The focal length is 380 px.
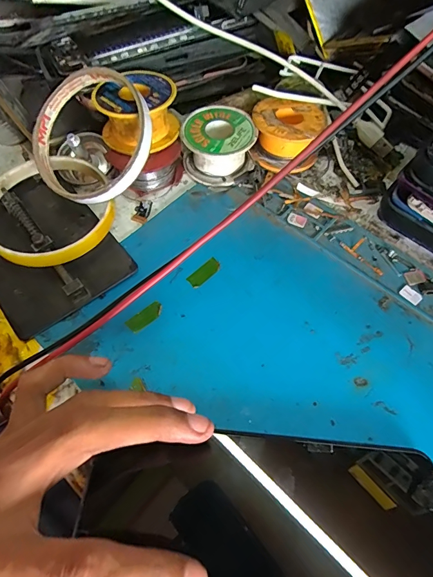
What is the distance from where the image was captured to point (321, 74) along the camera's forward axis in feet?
1.009

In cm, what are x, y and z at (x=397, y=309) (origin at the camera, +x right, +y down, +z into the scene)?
(11.0, 1.3, 23.1)

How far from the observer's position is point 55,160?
259 millimetres

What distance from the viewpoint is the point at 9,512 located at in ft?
0.450

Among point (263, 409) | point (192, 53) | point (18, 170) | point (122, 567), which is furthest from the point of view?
point (192, 53)

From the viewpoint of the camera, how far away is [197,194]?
0.897ft

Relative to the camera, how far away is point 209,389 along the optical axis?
8.05 inches

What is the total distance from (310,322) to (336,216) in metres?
0.086

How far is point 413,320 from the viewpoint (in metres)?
0.227

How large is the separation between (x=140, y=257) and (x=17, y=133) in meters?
0.157

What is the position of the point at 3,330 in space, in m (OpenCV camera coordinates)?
(-0.123, 0.024, 0.221)

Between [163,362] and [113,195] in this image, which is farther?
[113,195]

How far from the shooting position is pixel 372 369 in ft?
0.698

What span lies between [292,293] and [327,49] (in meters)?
0.228

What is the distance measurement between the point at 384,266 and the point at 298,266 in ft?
0.183

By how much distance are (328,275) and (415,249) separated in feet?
0.220

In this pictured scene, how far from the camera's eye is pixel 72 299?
225 mm

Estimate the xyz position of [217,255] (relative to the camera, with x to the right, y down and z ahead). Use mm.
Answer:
(1, -21, 247)

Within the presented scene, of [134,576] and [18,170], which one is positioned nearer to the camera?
[134,576]

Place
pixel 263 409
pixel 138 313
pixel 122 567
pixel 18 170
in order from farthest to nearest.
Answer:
pixel 18 170 → pixel 138 313 → pixel 263 409 → pixel 122 567

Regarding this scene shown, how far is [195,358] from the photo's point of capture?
0.213 metres

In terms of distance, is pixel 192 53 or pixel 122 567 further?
pixel 192 53

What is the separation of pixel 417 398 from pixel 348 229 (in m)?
0.116
